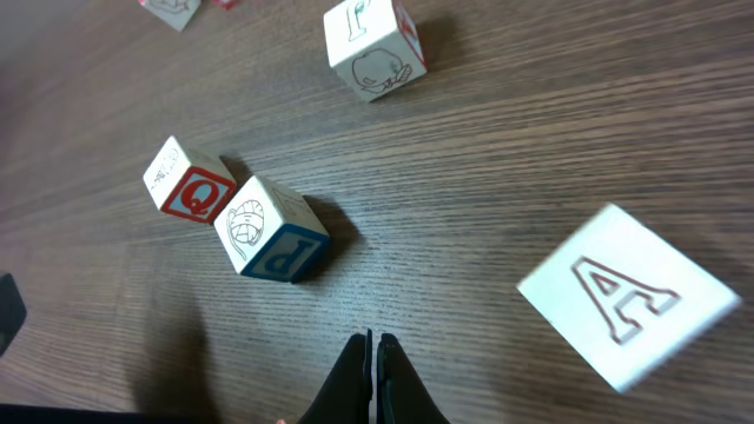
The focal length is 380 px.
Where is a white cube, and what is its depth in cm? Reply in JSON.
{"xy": [190, 181], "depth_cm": 18.7}
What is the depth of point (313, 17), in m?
0.211
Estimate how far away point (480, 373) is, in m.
0.121
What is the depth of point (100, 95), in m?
0.337
